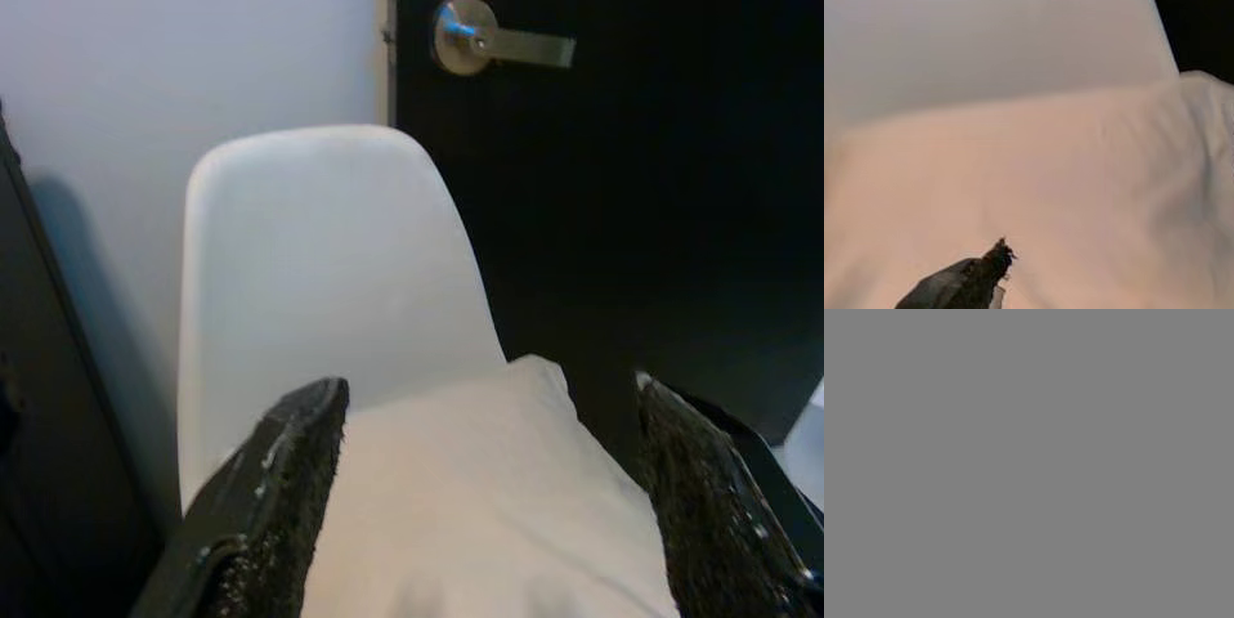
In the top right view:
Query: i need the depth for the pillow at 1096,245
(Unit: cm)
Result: 32.2 centimeters
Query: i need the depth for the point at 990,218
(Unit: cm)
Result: 35.5 centimeters
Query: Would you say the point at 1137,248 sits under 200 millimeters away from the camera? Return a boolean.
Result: False
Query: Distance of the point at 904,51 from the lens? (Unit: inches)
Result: 21.6 inches
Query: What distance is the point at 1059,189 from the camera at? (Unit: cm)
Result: 36.4 centimeters
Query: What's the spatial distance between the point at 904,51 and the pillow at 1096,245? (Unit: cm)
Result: 31.7 centimeters
